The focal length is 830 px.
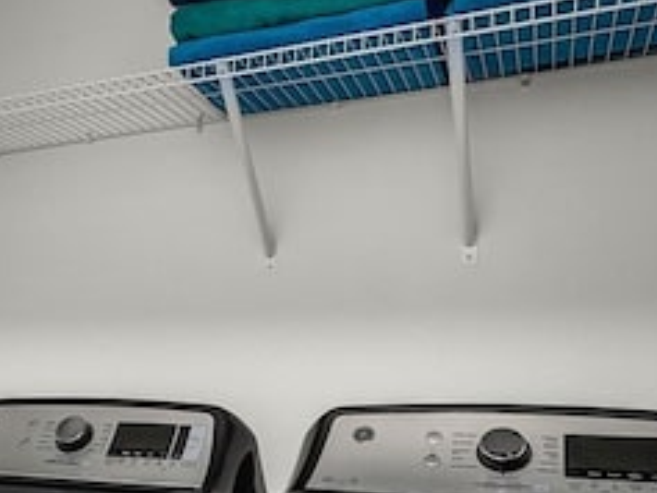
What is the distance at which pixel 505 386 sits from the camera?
1474mm

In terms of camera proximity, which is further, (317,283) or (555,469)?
(317,283)

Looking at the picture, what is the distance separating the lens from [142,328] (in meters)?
1.64

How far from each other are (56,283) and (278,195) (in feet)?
1.66

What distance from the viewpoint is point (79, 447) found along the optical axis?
1427 millimetres

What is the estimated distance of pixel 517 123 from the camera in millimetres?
1546

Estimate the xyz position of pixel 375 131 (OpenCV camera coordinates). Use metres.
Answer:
(0.07, -0.20, 1.61)

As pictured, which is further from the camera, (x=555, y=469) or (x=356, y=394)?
(x=356, y=394)

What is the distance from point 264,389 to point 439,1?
71 centimetres

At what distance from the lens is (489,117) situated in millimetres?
1556

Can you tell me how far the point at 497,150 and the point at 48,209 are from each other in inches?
34.9

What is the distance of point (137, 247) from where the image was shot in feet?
5.49

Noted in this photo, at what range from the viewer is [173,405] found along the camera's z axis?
148 centimetres

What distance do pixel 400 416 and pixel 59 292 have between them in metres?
0.77

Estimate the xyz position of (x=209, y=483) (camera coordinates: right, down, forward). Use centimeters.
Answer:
(-20, 40, 135)

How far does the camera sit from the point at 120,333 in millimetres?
1652

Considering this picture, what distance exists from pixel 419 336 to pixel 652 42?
55cm

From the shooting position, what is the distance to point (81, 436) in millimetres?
1436

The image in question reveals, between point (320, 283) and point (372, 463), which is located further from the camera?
point (320, 283)

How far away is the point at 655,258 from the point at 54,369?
110 cm

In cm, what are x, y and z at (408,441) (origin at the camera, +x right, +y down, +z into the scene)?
(12, 31, 136)
